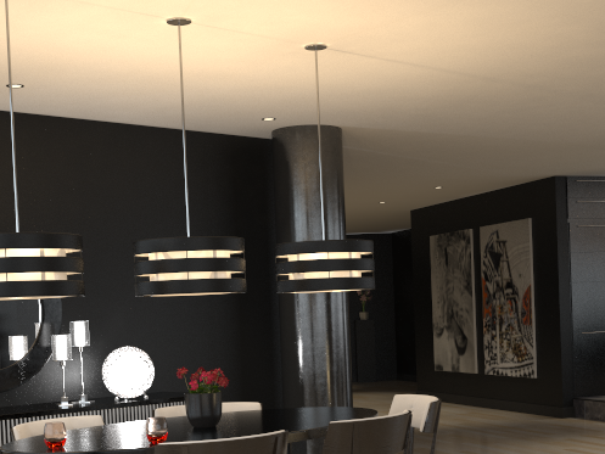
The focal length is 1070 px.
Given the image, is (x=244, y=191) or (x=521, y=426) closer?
(x=244, y=191)

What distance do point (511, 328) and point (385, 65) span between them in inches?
281

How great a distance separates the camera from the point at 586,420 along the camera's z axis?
11622 mm

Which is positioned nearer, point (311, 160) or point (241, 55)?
point (241, 55)

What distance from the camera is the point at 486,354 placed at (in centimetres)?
1351

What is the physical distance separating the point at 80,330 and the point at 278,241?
1869mm

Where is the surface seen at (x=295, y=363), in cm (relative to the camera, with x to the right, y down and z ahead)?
(-6, 105, 822)

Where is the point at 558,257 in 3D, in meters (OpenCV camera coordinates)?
(2.88, 0.35, 12.09)

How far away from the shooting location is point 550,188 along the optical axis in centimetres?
1224

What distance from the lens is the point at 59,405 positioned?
6949mm

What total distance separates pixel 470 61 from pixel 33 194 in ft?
10.0

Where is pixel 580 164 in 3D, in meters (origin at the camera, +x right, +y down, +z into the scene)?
(2.90, -0.64, 11.34)

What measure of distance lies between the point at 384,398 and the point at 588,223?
15.6 ft

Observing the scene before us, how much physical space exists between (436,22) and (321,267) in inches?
53.4

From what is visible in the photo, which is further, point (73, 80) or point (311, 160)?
point (311, 160)

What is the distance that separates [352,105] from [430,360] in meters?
8.05

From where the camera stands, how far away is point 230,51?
5.97 metres

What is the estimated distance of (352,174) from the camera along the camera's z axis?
11381 millimetres

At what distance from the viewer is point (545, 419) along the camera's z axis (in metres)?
11.9

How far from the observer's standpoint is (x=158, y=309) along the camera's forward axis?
7.98 m

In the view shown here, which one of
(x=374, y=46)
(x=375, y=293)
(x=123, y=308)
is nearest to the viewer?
(x=374, y=46)

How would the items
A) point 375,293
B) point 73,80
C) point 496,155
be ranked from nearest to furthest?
point 73,80
point 496,155
point 375,293

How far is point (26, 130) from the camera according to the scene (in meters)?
7.40
